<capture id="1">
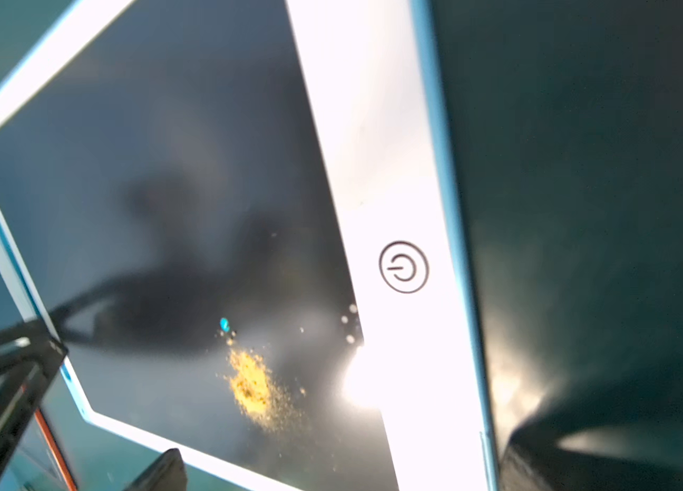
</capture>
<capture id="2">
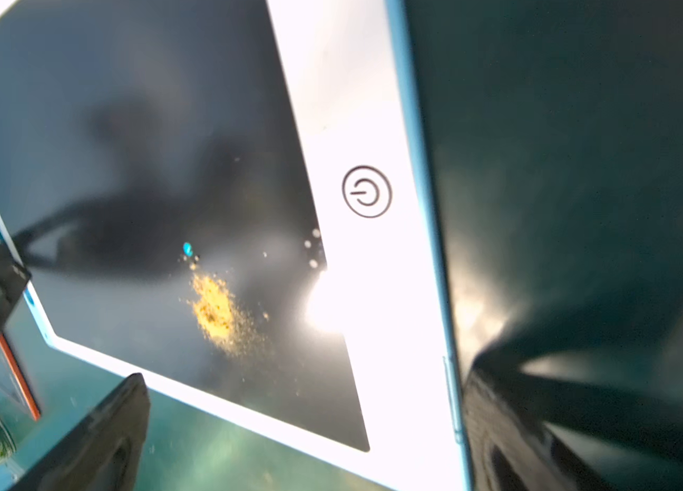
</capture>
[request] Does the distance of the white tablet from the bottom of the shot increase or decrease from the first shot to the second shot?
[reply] increase
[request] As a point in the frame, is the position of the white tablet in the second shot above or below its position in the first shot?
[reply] above
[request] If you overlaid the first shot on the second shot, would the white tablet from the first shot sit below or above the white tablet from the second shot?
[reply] below
